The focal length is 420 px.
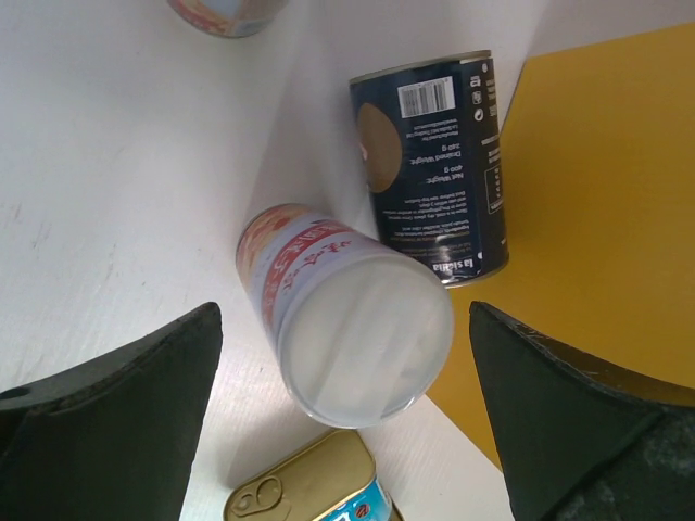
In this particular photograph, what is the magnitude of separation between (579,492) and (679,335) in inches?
4.94

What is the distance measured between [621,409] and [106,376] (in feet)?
0.31

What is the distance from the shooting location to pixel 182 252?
0.759ft

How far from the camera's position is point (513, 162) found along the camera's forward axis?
0.889 ft

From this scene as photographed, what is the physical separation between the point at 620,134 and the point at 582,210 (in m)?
0.04

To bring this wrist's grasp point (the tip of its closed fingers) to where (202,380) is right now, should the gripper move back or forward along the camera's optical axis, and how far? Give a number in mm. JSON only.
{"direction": "back", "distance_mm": 20}

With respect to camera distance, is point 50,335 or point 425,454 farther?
point 425,454

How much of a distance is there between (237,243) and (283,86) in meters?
0.09

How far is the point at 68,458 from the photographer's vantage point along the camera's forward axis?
2.67 inches

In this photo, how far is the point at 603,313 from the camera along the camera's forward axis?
0.650ft

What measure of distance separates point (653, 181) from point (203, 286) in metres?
0.23

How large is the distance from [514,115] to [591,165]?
7.7 centimetres

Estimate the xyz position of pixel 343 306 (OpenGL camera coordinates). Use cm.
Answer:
(-0.2, -1.5, -13.9)

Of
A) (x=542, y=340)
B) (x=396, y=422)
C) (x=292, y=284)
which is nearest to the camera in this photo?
(x=542, y=340)

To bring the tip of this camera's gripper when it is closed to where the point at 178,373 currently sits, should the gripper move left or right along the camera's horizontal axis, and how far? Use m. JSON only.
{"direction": "left", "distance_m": 0.043}

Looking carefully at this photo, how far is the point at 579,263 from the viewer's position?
21.5 cm

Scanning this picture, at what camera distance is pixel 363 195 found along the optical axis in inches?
10.31

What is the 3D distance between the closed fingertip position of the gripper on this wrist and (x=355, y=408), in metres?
0.04

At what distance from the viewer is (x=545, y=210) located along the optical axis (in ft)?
0.79

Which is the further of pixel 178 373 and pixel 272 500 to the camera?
pixel 272 500

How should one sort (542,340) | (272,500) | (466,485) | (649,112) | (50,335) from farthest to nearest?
(466,485) → (272,500) → (50,335) → (649,112) → (542,340)

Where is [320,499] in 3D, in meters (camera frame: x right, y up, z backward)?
(-0.018, -0.146, -0.256)

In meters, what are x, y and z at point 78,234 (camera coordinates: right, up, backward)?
(-0.137, 0.013, -0.211)

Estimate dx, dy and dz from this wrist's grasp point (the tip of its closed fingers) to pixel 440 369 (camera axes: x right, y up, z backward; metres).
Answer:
(0.037, -0.023, -0.014)

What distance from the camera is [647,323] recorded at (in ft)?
0.59

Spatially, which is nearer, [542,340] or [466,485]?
[542,340]

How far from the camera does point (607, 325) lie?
0.641 ft
